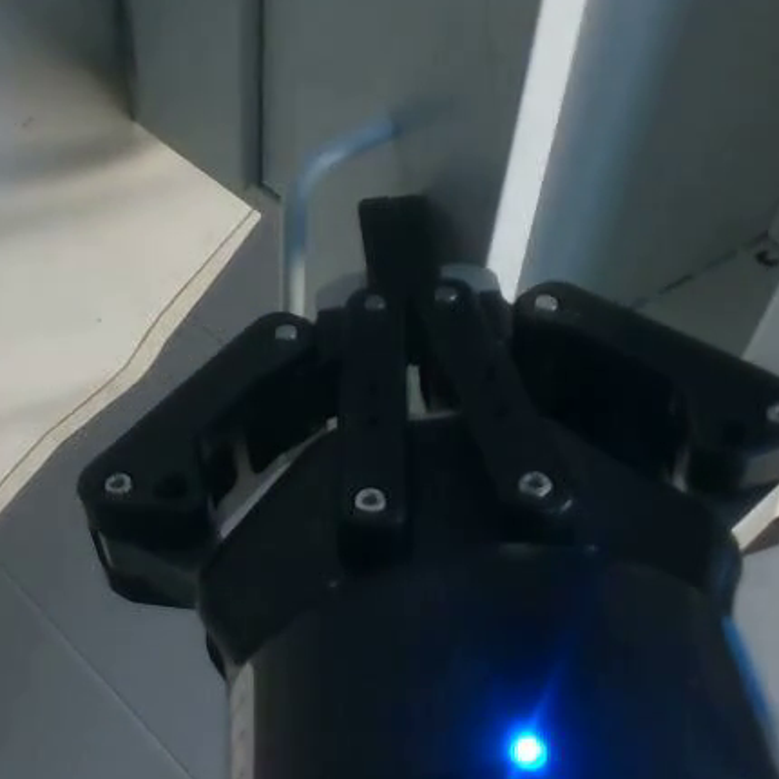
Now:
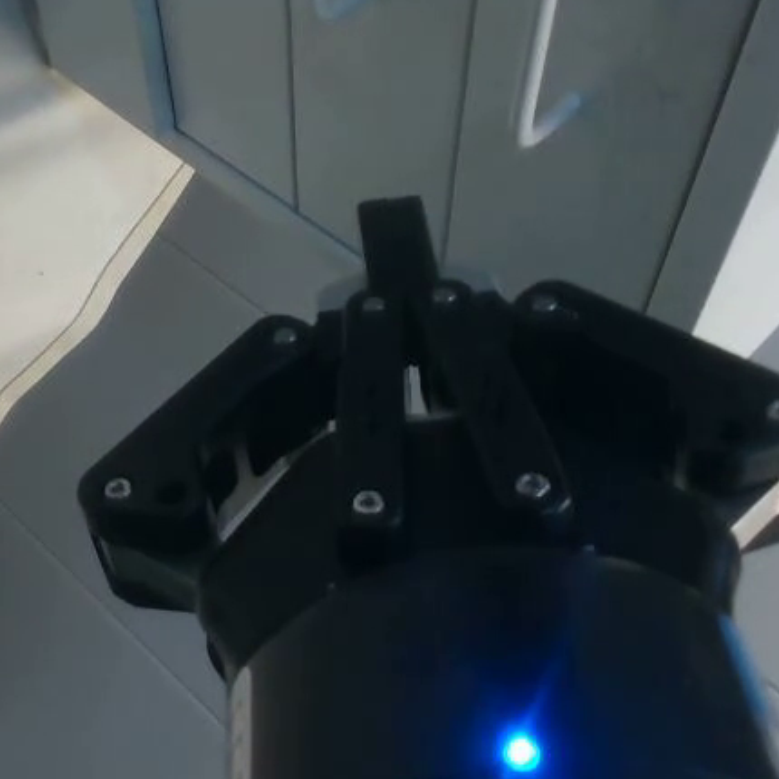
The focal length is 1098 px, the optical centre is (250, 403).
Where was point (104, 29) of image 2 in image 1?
[201, 86]
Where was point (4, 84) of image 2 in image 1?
[90, 134]
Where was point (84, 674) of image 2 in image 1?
[71, 740]
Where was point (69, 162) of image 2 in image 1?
[138, 214]
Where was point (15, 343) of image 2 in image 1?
[65, 386]
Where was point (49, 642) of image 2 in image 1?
[37, 705]
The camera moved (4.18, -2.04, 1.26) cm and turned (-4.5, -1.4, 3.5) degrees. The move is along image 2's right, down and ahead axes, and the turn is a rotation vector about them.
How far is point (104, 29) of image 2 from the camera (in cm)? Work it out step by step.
Same point in image 1: (201, 86)
Lens distortion: small
Corrected for the turn = (201, 86) rotated by (4.5, 1.4, -3.5) degrees = (205, -6)
Shift in x = 205 - 104 = 101 px
Pixels from centre = 205 - 250 = -45 px
Depth = (focal length * move right - pixels from centre * move ahead) / shift = (1098 * 4.18 - (-45) * 1.26) / 101 = (4589.64 - (-56.7)) / 101 = 4646.34 / 101 = 46.0 cm
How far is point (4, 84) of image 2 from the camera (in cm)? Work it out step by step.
Same point in image 1: (90, 134)
Lens distortion: small
Corrected for the turn = (90, 134) rotated by (4.5, 1.4, -3.5) degrees = (95, 52)
Shift in x = 95 - 4 = 91 px
Pixels from centre = 95 - 250 = -155 px
Depth = (focal length * move right - pixels from centre * move ahead) / shift = (1098 * 4.18 - (-155) * 1.26) / 91 = (4589.64 - (-195.3)) / 91 = 4784.94 / 91 = 52.6 cm
